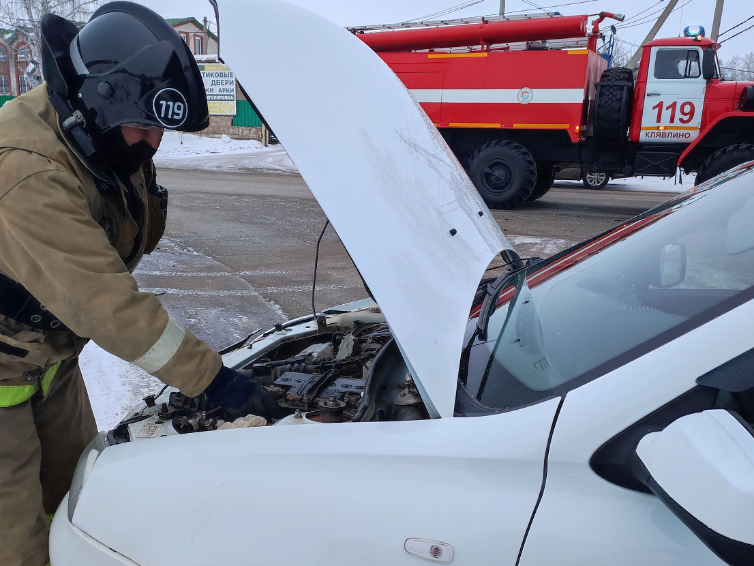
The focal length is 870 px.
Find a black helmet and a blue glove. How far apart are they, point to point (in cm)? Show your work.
Black helmet: pixel (124, 71), depth: about 196.1 cm
Blue glove: pixel (240, 395), depth: about 196.2 cm
Gap across the image: about 78.0 cm
Depth gap = 196.2 - 196.1 = 0.1 cm
Total distance = sqrt(gap across the image^2 + depth gap^2) = sqrt(78.0^2 + 0.1^2) = 78.0 cm
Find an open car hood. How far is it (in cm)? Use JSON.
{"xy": [369, 175], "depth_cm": 176.6}
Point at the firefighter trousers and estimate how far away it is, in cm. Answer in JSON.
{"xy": [11, 509], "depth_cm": 209.9}
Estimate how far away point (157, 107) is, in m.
1.98
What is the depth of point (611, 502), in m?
1.47
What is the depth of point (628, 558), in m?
1.45
